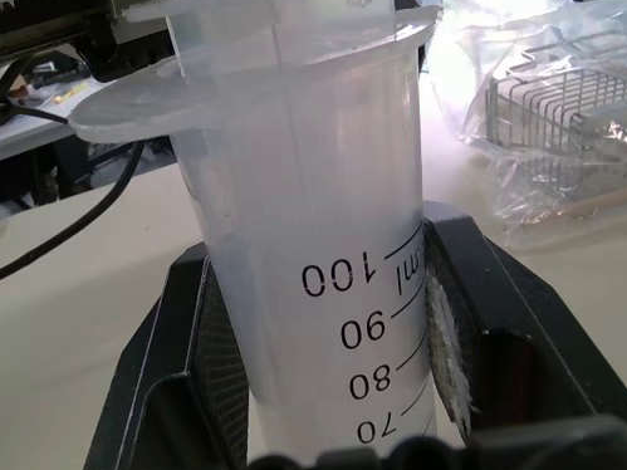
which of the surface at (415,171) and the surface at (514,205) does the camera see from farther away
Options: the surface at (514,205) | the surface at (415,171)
the surface at (514,205)
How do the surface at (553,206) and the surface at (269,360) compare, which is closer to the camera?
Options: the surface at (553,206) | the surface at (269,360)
the surface at (269,360)
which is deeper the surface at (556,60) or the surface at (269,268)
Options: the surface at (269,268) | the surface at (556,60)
the surface at (556,60)
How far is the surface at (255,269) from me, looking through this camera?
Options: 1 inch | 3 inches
3 inches
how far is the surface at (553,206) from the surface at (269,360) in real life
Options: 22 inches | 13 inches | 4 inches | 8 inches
13 inches
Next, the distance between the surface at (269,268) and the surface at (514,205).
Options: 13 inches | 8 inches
13 inches
